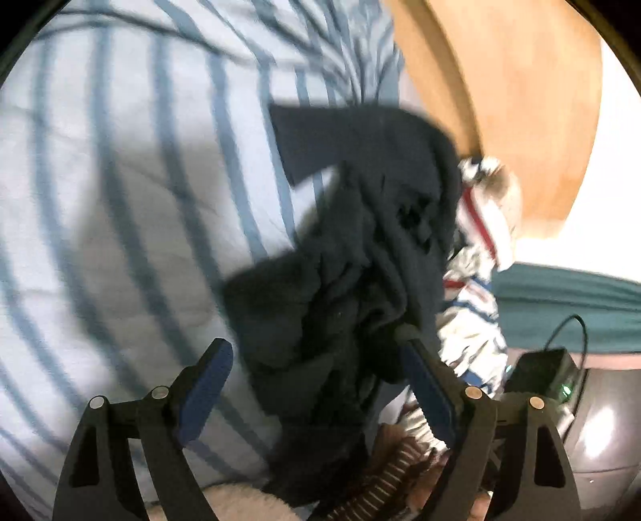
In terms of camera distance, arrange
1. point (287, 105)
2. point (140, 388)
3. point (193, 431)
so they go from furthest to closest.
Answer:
point (287, 105) → point (140, 388) → point (193, 431)

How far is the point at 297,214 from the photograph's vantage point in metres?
0.207

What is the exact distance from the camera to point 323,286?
201 mm

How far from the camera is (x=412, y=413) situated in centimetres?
47.5

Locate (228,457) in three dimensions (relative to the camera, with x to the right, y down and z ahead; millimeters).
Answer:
(-78, 163, 157)

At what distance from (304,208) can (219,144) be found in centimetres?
9.4

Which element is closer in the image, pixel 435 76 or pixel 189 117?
pixel 189 117

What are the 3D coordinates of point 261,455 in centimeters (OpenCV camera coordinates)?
(-5.5, 17.8, 18.4)

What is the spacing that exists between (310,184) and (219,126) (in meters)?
0.097

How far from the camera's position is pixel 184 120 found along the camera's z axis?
0.122 meters

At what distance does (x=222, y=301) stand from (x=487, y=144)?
640 mm

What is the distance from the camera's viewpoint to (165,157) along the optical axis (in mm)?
119

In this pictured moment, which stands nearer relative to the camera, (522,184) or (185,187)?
(185,187)

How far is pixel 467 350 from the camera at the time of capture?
48.4cm

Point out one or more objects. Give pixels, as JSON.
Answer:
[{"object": "wooden board", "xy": [520, 101]}, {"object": "striped cloth", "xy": [120, 200]}]

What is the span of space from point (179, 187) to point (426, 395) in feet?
0.559

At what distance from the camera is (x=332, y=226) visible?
204mm

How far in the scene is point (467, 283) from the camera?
0.550 m
